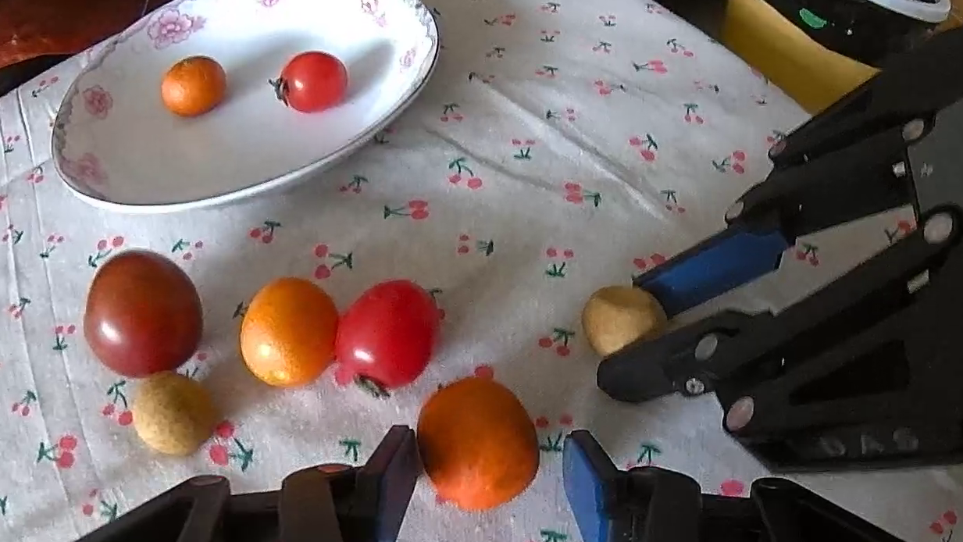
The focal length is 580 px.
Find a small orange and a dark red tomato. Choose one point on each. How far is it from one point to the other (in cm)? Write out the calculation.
Small orange: pixel (475, 432), depth ~ 14.3 cm
Dark red tomato: pixel (388, 333), depth ~ 16.5 cm
Gap across the image ~ 3.5 cm
Depth gap = 16.5 - 14.3 = 2.2 cm
Total distance = sqrt(gap across the image**2 + depth gap**2) = sqrt(3.5**2 + 2.2**2) = 4.1 cm
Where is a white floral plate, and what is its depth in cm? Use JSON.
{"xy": [119, 150], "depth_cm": 22.2}
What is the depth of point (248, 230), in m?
0.213
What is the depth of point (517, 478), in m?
0.142
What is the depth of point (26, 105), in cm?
24.2
